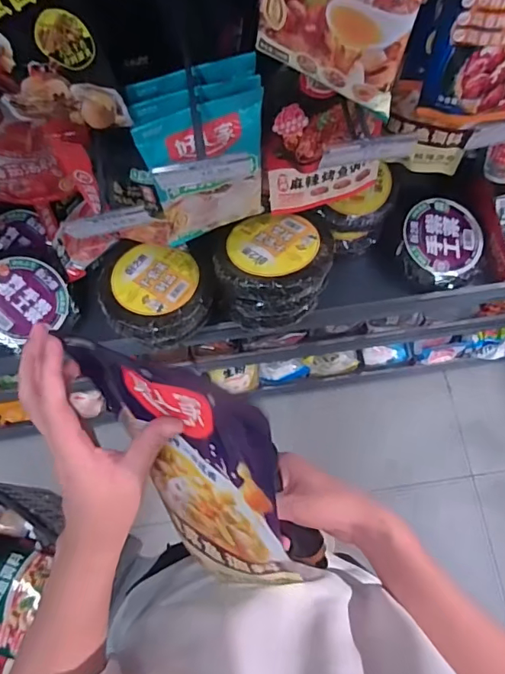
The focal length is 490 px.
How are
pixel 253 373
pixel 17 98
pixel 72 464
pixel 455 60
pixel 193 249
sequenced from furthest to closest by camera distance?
pixel 253 373, pixel 193 249, pixel 17 98, pixel 455 60, pixel 72 464

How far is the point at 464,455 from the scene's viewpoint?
154.0 centimetres

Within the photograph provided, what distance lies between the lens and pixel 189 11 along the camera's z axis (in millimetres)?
733

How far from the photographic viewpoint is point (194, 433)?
1.125ft

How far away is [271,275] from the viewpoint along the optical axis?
31.96 inches

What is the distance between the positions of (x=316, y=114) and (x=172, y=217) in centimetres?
24.9

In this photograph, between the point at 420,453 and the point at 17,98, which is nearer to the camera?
the point at 17,98

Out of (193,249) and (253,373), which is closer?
(193,249)

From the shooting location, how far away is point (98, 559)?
37.6 centimetres

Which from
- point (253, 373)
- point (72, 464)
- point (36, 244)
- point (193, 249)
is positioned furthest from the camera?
point (253, 373)

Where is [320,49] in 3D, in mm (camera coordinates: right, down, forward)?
(64, -267, 457)

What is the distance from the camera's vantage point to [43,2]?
468 mm

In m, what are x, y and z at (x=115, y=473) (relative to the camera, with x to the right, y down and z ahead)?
(-0.098, 0.098, 0.349)

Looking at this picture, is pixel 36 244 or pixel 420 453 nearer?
pixel 36 244

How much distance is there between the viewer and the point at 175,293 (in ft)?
2.864

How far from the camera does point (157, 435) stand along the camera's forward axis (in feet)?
1.138

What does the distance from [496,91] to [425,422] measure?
4.183 feet

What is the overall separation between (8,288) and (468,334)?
1.146 metres

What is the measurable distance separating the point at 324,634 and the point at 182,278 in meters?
0.644

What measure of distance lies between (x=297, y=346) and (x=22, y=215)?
684 mm

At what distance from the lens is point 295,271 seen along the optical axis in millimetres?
809

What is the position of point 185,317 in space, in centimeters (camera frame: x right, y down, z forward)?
(-11.8, -3.5, 86.6)

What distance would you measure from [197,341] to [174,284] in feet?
0.544
